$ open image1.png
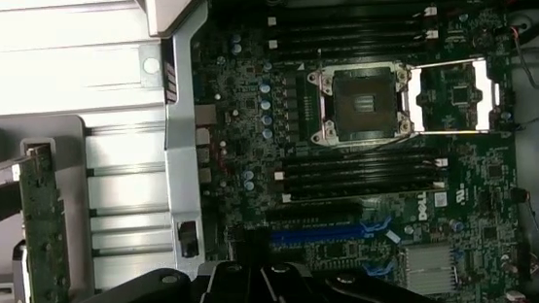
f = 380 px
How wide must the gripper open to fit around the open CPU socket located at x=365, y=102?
69 mm
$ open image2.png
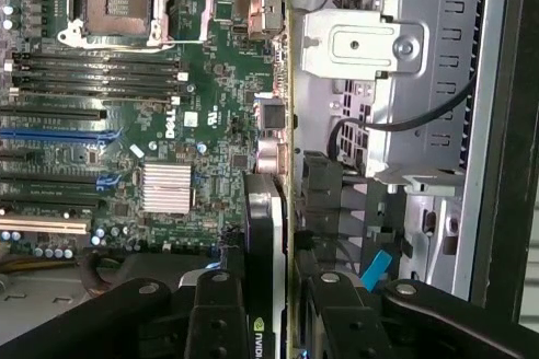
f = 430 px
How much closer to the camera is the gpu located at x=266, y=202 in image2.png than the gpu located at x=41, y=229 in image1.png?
166 mm
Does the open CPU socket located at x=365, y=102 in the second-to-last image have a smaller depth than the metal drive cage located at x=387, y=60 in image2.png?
no
